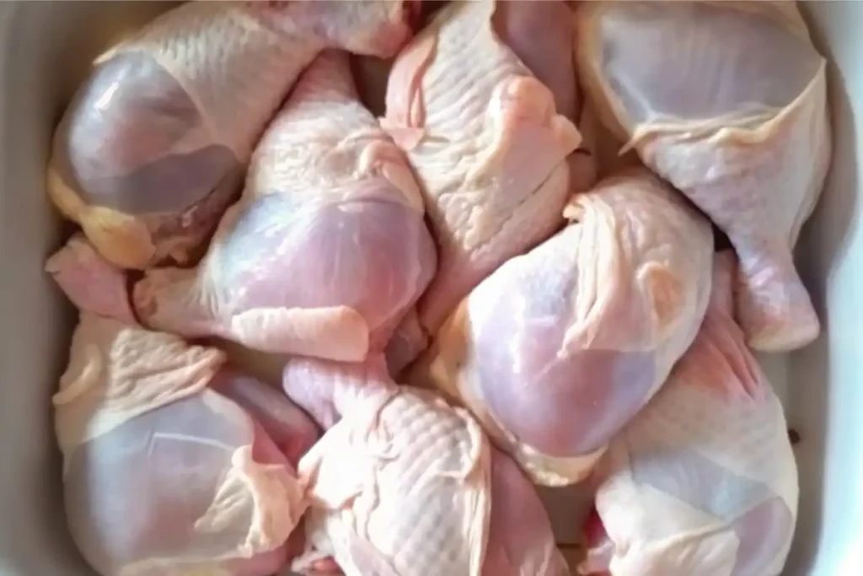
- Estimate the camera's range to the raw chicken piece at (579, 326). Reply in plain English.
- Maybe 54.3 centimeters.
- Guess how far the point at (170, 52) is from the lens. Reply in plain English.
- The depth is 57.0 centimeters.
- What's the depth of the point at (438, 299) in this frame? Reply in plain English.
- Somewhere near 58.5 centimeters.
- Find the depth of the point at (769, 108). Reply in plain English.
- It's roughly 56.3 centimeters from the lens.
- If you stretched a string from the point at (438, 299) straight to the point at (728, 495), how long would it be? Reply in plain English.
- ~12.0 centimeters
- Let me check the distance from the point at (170, 52) to the raw chicken piece at (579, 326). Reply in plain English.
- They're about 16.8 centimeters apart.
